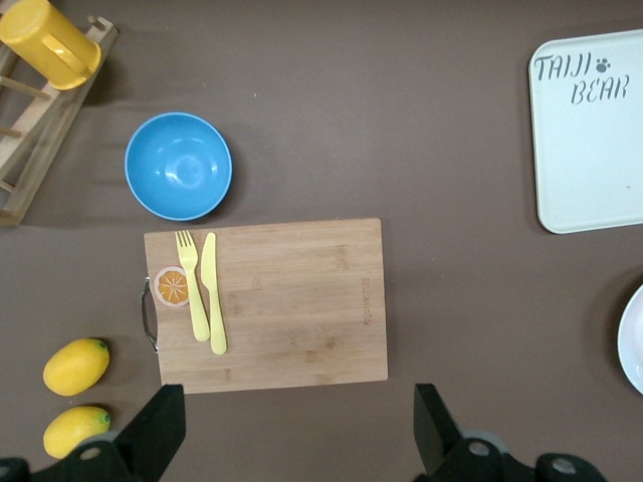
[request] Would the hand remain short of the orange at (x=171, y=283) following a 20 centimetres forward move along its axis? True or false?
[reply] True.
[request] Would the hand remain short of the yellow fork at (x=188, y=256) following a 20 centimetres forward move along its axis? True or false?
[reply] True.
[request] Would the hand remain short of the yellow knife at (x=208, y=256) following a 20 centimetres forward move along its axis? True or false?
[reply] True.
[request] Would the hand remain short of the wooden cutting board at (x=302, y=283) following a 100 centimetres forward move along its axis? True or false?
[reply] False.
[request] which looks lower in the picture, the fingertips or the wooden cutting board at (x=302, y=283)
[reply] The fingertips.
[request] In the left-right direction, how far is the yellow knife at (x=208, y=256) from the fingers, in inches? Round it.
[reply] Left: 6 inches.
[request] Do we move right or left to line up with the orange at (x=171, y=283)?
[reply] Left.
